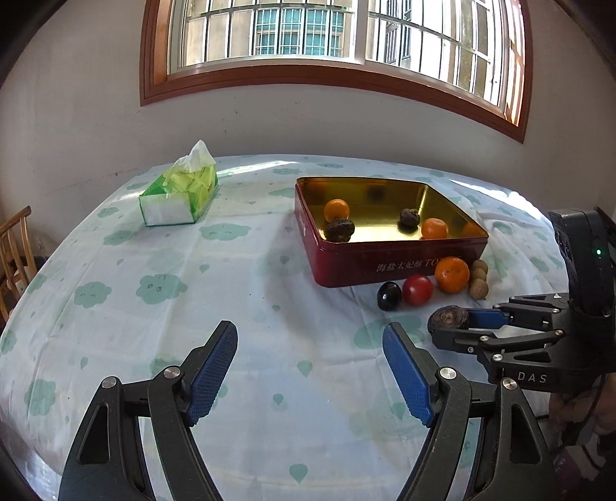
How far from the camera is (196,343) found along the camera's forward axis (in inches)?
6.71

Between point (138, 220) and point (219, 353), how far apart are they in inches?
14.16

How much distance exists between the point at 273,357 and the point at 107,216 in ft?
1.42

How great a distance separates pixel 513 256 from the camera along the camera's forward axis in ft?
0.97

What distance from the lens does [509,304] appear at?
15.7 centimetres

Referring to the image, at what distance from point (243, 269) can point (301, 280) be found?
63mm

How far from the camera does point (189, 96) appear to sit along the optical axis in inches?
21.98

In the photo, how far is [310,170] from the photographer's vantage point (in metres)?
0.52

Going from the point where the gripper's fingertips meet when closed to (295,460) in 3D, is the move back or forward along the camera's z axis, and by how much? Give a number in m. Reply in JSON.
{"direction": "back", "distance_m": 0.021}

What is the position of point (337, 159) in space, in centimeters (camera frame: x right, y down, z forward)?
(7.6, -27.8, 60.4)

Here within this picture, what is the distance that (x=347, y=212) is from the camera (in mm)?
313

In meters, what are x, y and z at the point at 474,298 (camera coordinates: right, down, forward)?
(0.186, 0.042, 0.218)

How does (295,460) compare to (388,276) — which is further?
(388,276)

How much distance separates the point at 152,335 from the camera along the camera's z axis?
168 millimetres

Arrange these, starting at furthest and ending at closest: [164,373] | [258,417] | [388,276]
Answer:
[388,276] > [258,417] > [164,373]

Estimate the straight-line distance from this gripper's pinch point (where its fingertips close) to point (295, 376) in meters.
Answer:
0.06

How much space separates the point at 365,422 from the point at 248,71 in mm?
820

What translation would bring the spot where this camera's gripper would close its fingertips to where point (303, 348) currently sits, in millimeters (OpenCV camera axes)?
(-4, 34, 46)

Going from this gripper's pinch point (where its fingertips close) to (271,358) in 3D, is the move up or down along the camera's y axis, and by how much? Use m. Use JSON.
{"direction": "down", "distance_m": 0.040}

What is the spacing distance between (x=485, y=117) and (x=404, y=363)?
1.00m

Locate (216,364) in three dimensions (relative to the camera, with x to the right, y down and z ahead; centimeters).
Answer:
(-3.8, 4.2, 8.5)

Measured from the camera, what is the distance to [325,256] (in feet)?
0.69

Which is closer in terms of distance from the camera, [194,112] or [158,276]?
[158,276]

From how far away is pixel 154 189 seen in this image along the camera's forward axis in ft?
0.93

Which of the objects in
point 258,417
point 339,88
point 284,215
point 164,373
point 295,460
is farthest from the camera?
point 339,88

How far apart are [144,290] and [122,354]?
80 millimetres
